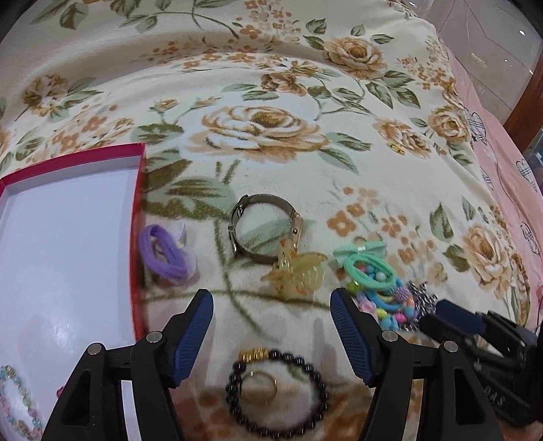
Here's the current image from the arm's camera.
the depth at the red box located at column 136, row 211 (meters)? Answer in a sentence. From where the picture was taken, the red box located at column 136, row 211 is about 0.140 metres away.
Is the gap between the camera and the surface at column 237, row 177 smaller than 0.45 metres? yes
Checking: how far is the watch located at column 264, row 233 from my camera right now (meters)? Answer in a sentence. From the viewpoint of this photo, the watch located at column 264, row 233 is 0.175 metres away.
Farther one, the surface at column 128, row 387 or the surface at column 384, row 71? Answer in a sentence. Of the pair the surface at column 128, row 387 and the surface at column 384, row 71, the one farther out is the surface at column 384, row 71.
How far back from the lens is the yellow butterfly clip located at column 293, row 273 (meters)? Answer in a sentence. From the viewpoint of this photo, the yellow butterfly clip located at column 293, row 273 is 0.131 metres away.
